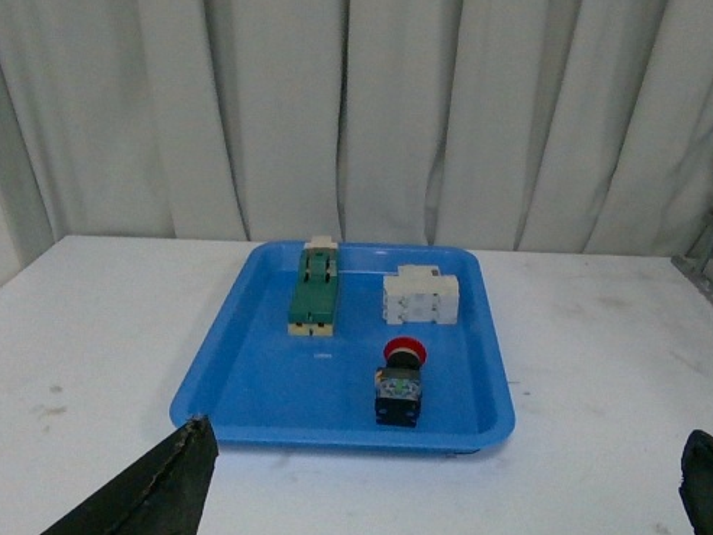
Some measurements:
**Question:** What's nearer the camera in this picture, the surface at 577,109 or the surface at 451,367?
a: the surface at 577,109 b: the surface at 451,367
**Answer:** b

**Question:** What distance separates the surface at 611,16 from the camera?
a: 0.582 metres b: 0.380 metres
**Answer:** a

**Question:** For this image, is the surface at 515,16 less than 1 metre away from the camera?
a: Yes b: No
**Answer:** a

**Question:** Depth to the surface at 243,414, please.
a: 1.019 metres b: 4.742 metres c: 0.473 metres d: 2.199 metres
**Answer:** c

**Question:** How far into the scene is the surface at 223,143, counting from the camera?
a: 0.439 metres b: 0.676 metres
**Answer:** b

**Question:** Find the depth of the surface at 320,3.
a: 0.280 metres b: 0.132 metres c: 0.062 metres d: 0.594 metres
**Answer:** d

